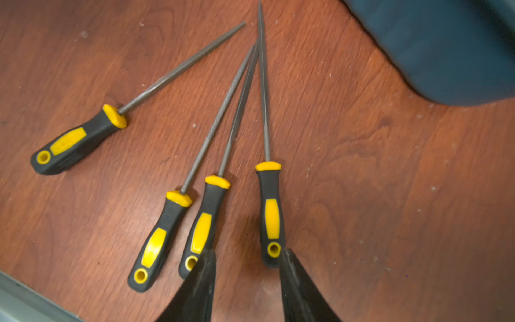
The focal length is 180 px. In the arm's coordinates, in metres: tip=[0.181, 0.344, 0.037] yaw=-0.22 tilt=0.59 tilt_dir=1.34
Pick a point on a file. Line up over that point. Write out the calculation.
File: pixel (270, 217)
Going straight down, the gripper lands at: (252, 244)
Error right in the picture: about 0.011 m
Error up in the picture: about 0.019 m
Picture right, in the arm's axes = (cos(yaw), sin(yaw)) = (cos(-0.22), sin(-0.22)) = (0.976, -0.218)
Picture up, in the arm's axes = (-sin(yaw), cos(yaw)) = (0.218, 0.976)
Move = error right * picture right + error up * picture up = 0.011 * (0.976, -0.218) + 0.019 * (0.218, 0.976) = (0.015, 0.016) m
New position = tip + move = (0.181, 0.344) + (0.015, 0.016) = (0.196, 0.360) m
Distance to move = sqrt(0.015^2 + 0.016^2) = 0.022 m
Lined up before the move (within 0.02 m)? 0.022 >= 0.02, so no
